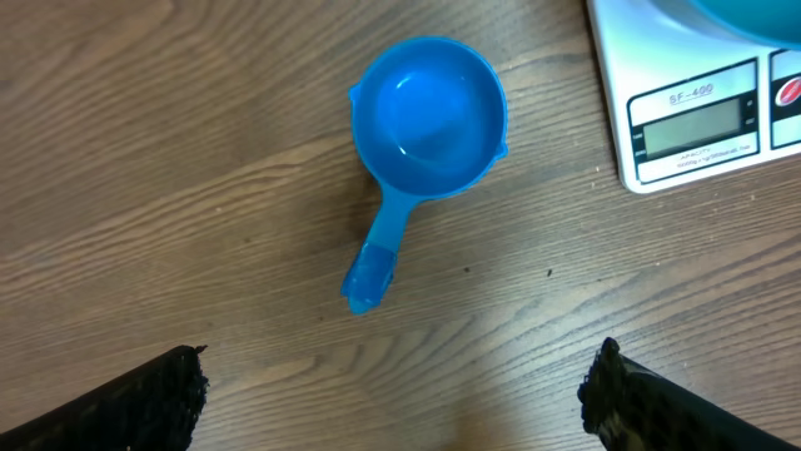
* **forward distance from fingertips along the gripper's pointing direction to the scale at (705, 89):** 167 mm
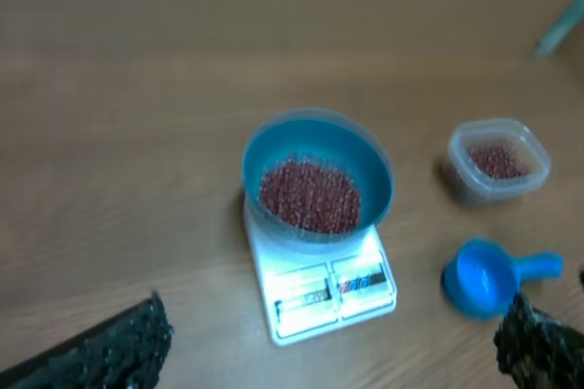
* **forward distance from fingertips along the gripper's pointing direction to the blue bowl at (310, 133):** 358 mm
